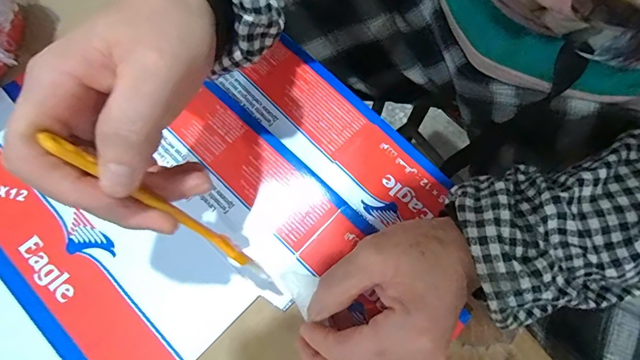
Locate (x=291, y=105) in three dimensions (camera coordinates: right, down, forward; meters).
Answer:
(-0.023, -0.060, 0.321)

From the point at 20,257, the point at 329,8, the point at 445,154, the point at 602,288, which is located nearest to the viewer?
the point at 602,288

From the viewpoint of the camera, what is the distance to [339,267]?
0.753 feet

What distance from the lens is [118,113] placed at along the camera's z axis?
0.155m

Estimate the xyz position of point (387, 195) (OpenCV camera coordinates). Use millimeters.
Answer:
(50, 11, 298)

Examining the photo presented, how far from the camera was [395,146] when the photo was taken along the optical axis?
311mm

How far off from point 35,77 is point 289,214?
0.173 meters

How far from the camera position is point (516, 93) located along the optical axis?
0.362m

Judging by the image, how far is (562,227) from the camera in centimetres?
22.1

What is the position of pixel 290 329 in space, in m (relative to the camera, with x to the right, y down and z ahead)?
(-0.020, 0.101, 0.268)

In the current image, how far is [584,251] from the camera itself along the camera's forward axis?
0.729ft

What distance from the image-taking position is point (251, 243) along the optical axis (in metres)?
0.279

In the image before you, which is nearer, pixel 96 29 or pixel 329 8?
pixel 96 29

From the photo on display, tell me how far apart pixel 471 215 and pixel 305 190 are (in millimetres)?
119

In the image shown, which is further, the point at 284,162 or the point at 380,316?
the point at 284,162

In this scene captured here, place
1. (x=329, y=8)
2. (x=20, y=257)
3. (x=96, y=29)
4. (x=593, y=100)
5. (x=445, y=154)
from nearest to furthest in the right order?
(x=96, y=29) < (x=20, y=257) < (x=593, y=100) < (x=329, y=8) < (x=445, y=154)

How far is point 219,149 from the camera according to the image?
301mm

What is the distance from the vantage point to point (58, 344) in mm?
257

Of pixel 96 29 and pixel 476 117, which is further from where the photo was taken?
pixel 476 117

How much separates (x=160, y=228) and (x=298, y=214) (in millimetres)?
119

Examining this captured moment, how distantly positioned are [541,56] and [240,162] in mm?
268

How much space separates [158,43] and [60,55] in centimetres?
3.9

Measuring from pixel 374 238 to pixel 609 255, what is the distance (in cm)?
13.1
